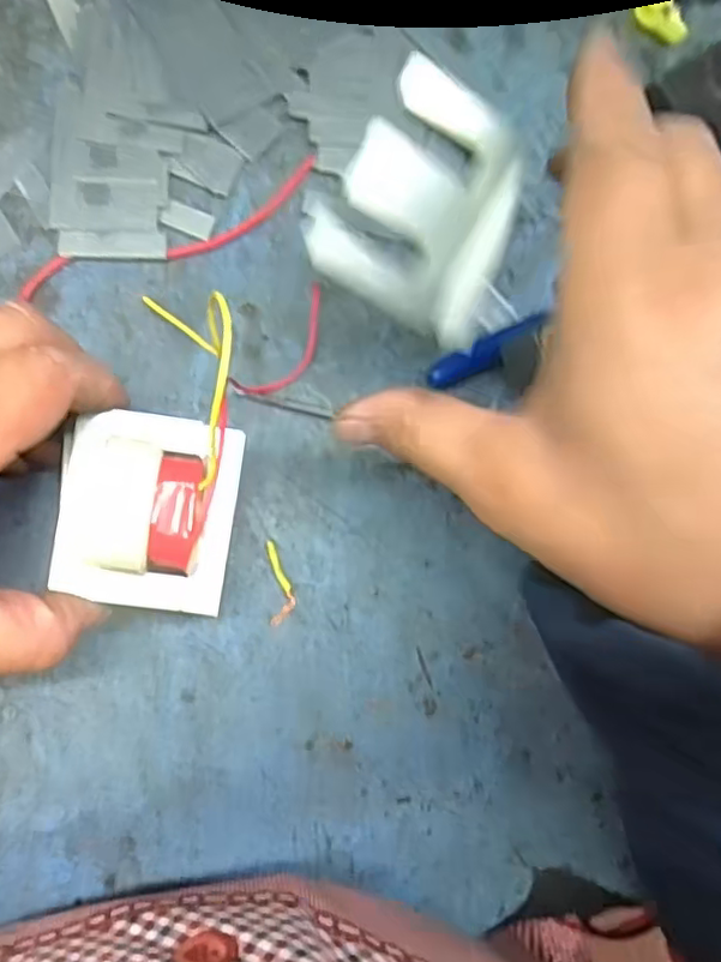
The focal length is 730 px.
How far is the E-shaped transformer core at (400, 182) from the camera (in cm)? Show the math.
Opposite edges: (497, 111), (367, 301)
True size ~ 7.4 cm
Size in pixels = sqrt((497 - 367)**2 + (301 - 111)**2) = 230 px
Depth = focal length * true size / size in pixels = 730 * 7.4 / 230 = 23.5 cm
